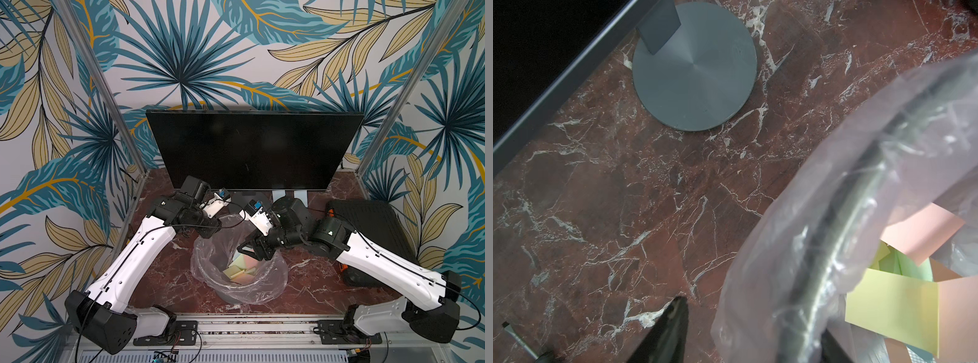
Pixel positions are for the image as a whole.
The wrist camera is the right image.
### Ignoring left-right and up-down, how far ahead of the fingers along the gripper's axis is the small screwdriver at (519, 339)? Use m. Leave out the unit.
0.122

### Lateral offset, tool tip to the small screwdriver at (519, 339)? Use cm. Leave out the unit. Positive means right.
-33.2

